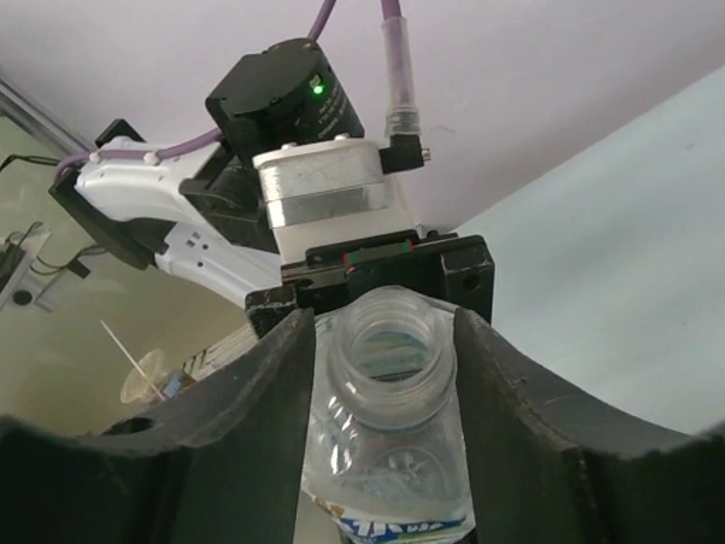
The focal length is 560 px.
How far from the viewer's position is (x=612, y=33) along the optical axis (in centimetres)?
69.2

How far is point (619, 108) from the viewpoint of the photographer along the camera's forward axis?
759mm

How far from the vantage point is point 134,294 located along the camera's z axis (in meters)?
0.924

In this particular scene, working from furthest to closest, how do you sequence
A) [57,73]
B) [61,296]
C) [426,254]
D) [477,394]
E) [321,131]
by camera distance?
[61,296] → [57,73] → [321,131] → [426,254] → [477,394]

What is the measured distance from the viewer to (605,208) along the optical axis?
649 millimetres

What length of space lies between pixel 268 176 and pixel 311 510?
56.4 cm

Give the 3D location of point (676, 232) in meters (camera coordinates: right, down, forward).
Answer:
(0.328, -0.041, 0.561)

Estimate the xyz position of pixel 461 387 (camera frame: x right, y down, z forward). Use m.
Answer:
(0.022, 0.025, 0.122)

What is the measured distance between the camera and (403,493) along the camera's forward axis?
153 millimetres

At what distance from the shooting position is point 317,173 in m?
0.193

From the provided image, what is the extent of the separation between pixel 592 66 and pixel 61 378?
3.329 feet

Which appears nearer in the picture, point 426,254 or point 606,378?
point 426,254

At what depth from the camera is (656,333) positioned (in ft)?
1.671

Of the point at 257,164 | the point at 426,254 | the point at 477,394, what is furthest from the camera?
the point at 426,254

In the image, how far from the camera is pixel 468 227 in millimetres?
808

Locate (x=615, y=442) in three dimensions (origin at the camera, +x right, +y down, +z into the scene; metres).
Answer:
(0.018, 0.012, 0.040)

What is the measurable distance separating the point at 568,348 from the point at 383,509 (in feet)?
1.507

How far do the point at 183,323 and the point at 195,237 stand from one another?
49.1cm

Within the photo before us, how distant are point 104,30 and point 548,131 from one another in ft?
1.987

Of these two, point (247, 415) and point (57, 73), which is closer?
point (247, 415)

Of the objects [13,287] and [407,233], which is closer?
[407,233]

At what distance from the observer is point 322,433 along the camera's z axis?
0.152 meters

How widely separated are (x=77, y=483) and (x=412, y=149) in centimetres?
17.4
